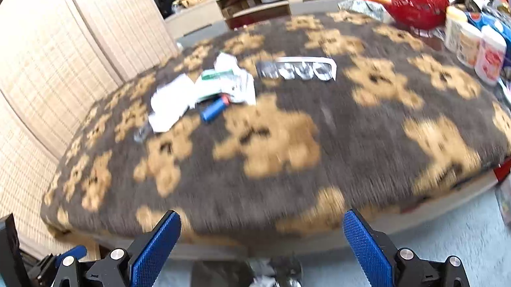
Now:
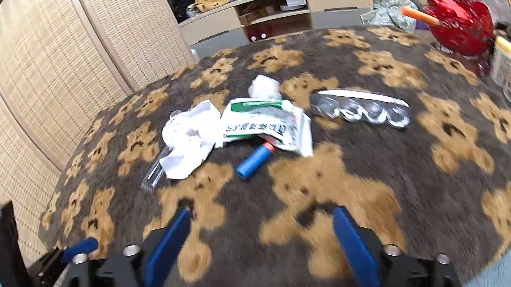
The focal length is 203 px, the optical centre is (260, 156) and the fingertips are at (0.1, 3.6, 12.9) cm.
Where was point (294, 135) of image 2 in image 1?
[241, 90]
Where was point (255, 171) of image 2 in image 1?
[214, 117]
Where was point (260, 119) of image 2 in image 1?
[219, 83]
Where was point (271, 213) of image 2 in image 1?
[222, 140]
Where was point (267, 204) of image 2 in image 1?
[220, 136]
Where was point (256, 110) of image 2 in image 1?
[217, 77]
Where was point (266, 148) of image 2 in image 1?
[223, 102]
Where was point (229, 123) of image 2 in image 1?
[199, 89]
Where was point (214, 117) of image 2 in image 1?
[188, 85]
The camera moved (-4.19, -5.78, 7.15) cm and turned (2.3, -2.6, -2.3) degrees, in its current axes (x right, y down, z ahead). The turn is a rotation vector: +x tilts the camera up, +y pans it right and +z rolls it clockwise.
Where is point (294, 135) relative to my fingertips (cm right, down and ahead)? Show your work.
Match in image 1: (241, 90)
Lens distortion: small
With the camera's turn undone = (241, 90) rotated by (-2.3, 2.6, 2.3) degrees = (253, 99)
Disparity in x = 253 - 294 = -41 px
Pixels from centre = 253 - 260 = -7 px
Depth = (focal length * move right - pixels from centre * move ahead) / disparity = (203 * (-4.19) - (-7) * 7.15) / (-41) = (-850.57 - (-50.05)) / (-41) = -800.52 / (-41) = 19.5 cm
Right of the camera = (x - centre x) * depth / focal length = (294 - 260) * 19.5 / 203 = 3.3 cm
Down from the camera = (y - centre y) * depth / focal length = (135 - 156) * 19.5 / 203 = -2.0 cm
From the fingertips = (right, down, depth) - fingertips = (3.3, -2.0, 19.5) - (0.1, 3.6, 12.9) = (3.2, -5.6, 6.6) cm
Between the fingers? no
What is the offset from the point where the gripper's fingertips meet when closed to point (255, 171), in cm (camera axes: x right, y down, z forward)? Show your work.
Match in image 1: (214, 117)
Lens distortion: small
With the camera's turn undone = (214, 117) rotated by (-2.3, 2.6, 2.3) degrees = (225, 124)
Disparity in y = 124 - 171 = -47 px
Pixels from centre = 124 - 156 = -32 px
Depth = (focal length * move down - pixels from centre * move ahead) / disparity = (203 * (-5.78) - (-32) * 7.15) / (-47) = (-1173.34 - (-228.8)) / (-47) = -944.54 / (-47) = 20.1 cm
Right of the camera = (x - centre x) * depth / focal length = (255 - 260) * 20.1 / 203 = -0.5 cm
Down from the camera = (y - centre y) * depth / focal length = (171 - 156) * 20.1 / 203 = 1.5 cm
From the fingertips = (right, down, depth) - fingertips = (-0.5, 1.5, 20.1) - (0.1, 3.6, 12.9) = (-0.6, -2.1, 7.2) cm
Between the fingers? no
